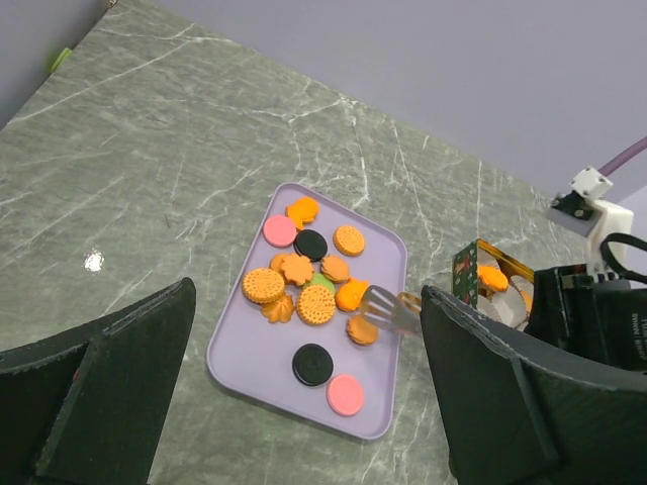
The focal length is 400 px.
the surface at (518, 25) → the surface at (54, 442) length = 0.819 m.
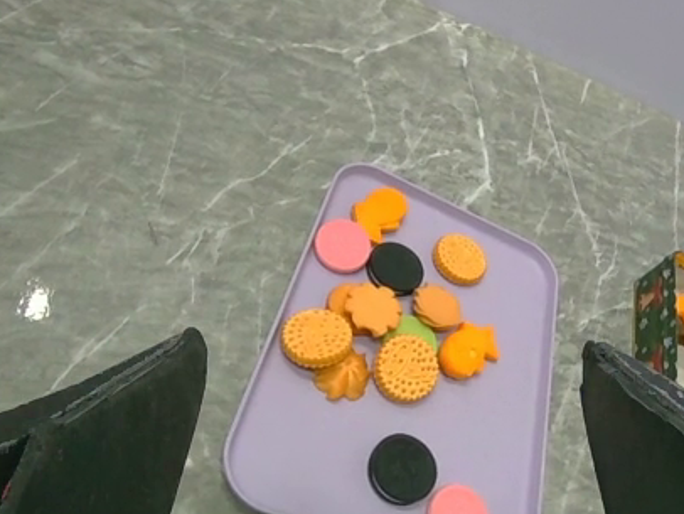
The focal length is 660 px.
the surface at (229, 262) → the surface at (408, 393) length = 0.160 m.
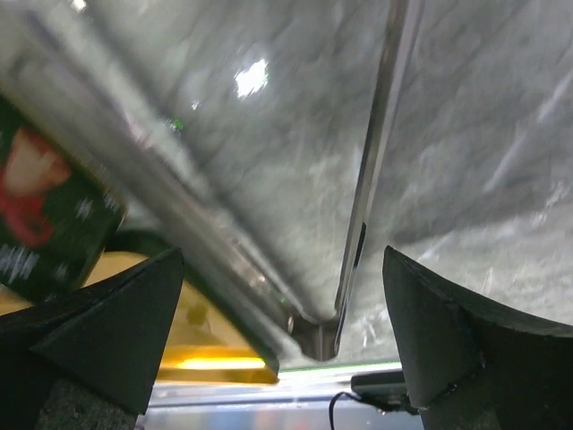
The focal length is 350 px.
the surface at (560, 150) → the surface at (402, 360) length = 0.085 m.
